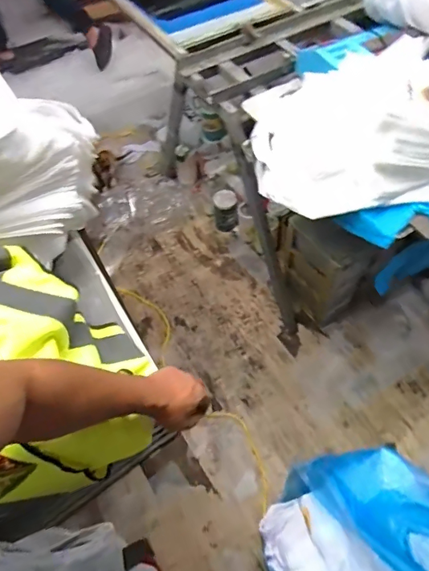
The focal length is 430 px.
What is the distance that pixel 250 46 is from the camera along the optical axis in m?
1.305

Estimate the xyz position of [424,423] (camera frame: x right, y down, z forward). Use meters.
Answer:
(0.702, 0.456, 1.436)

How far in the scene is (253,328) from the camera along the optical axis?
5.427 ft

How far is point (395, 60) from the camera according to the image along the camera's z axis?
0.965 meters

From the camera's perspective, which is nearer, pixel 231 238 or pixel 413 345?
pixel 413 345

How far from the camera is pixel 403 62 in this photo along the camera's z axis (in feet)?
3.161

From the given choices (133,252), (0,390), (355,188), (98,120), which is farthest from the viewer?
(98,120)

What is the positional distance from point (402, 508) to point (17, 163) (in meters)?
1.091

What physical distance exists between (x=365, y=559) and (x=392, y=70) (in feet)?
4.052

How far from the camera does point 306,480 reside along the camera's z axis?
4.145 ft

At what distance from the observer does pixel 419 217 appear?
0.860 meters

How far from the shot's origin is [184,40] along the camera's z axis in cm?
127.0

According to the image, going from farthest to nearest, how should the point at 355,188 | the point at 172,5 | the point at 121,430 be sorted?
the point at 172,5 → the point at 355,188 → the point at 121,430

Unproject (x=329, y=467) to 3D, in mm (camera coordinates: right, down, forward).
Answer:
(329, 513, 1257)

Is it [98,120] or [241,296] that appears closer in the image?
[241,296]

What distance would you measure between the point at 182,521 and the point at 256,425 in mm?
349

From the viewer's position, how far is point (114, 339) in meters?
0.759

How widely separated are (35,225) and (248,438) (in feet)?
3.388

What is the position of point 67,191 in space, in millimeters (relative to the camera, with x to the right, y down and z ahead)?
(-259, -168, 771)

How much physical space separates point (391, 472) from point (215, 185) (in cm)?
121.8

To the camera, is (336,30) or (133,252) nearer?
(336,30)

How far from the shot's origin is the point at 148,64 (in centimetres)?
250.3

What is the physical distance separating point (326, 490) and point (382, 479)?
15.4 centimetres
